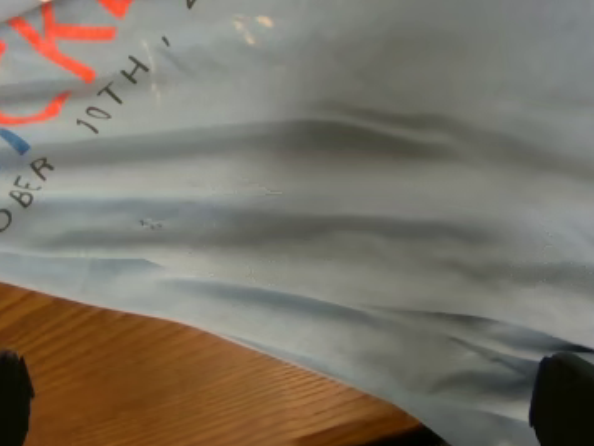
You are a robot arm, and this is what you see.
The approach depth from the fingertips to the fabric at (x=379, y=126) is about 21 centimetres.
With the gripper as reference, the fabric at (x=379, y=126) sits to the right.
